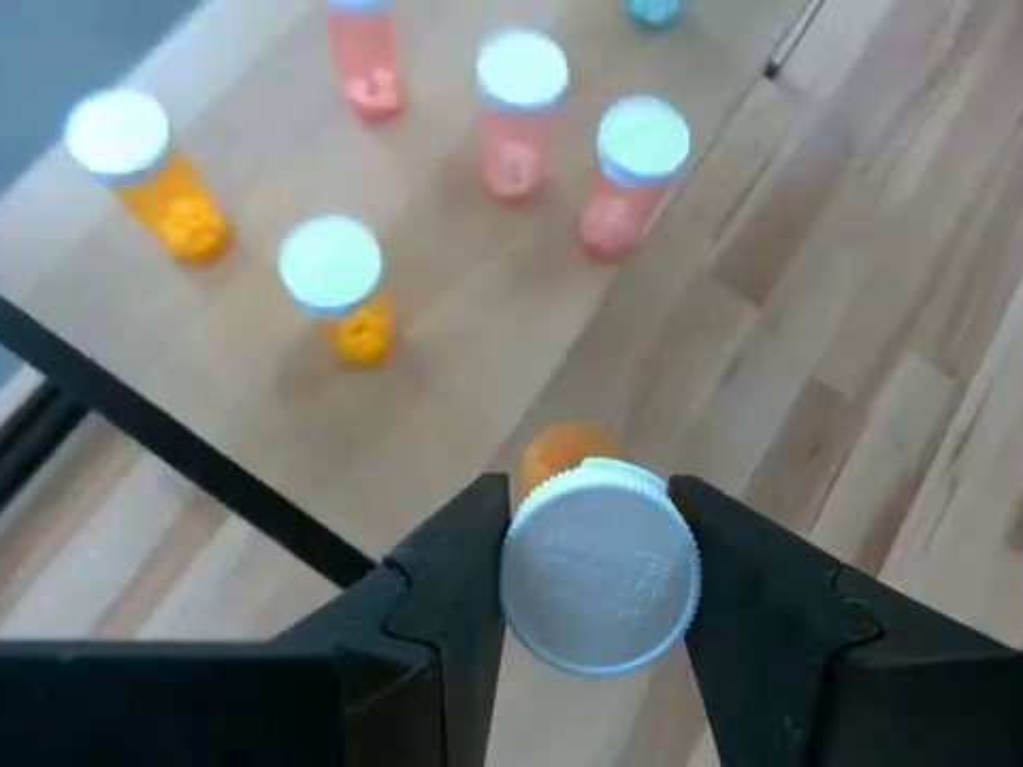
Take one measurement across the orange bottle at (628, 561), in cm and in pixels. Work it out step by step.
Physical span ≈ 2.5 cm
Edges: (507, 533), (700, 578)
Span in the image = √((700 - 507)² + (578 - 533)²) = 198 px
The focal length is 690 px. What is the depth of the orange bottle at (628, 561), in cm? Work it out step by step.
Depth = focal length × physical span / span in the image = 690 × 2.5 / 198 = 8.7 cm
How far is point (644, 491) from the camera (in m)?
0.09
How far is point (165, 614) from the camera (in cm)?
35.1
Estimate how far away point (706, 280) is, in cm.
42.2
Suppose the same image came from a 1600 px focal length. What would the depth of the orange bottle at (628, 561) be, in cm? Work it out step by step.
Depth = focal length × physical span / span in the image = 1600 × 2.5 / 198 = 20.2 cm
